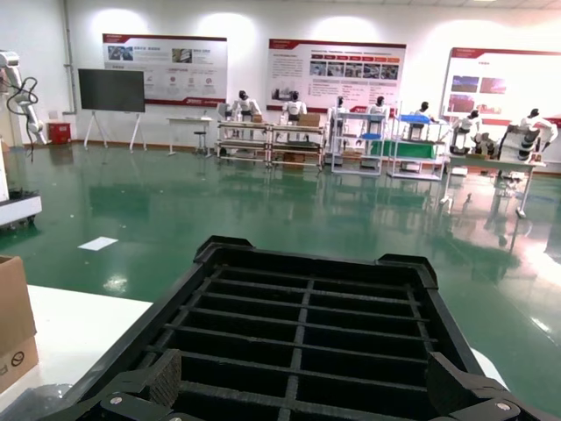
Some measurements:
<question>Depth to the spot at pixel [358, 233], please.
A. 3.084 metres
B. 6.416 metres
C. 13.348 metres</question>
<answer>A</answer>
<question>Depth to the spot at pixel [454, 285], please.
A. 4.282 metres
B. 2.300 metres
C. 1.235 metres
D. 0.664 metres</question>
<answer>B</answer>
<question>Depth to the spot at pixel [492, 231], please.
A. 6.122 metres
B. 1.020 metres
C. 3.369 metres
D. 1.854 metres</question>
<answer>C</answer>
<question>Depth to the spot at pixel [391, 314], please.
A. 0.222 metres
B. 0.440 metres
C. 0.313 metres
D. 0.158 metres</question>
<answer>B</answer>
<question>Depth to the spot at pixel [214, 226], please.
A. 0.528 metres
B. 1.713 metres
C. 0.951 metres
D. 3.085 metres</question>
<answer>D</answer>
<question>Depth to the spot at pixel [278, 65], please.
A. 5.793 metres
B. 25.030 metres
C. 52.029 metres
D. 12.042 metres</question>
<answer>A</answer>
